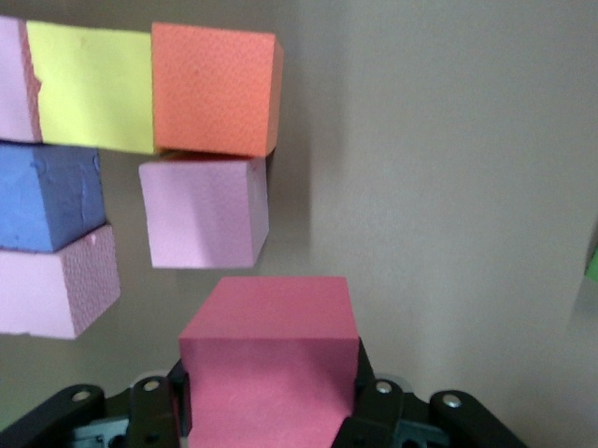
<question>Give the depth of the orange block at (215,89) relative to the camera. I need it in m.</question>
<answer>0.180 m</answer>
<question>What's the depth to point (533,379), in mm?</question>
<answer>301 mm</answer>
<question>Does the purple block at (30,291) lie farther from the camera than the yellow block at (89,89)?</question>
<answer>Yes</answer>
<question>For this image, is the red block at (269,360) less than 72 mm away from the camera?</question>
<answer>No</answer>
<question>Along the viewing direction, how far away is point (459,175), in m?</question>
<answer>0.249 m</answer>
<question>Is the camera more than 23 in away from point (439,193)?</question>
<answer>No</answer>
